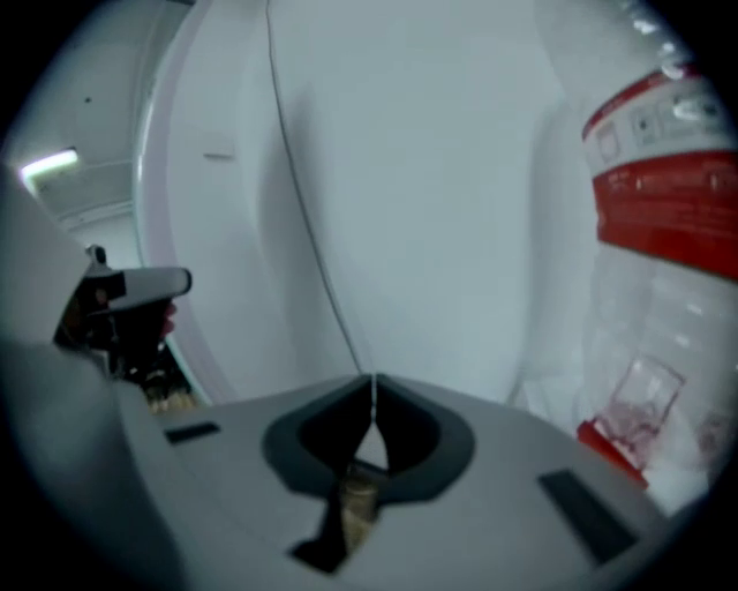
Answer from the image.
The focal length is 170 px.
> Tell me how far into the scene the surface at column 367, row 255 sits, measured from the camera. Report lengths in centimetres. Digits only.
29
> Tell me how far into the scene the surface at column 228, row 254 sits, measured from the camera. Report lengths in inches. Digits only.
15
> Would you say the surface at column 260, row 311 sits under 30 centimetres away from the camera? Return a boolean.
false
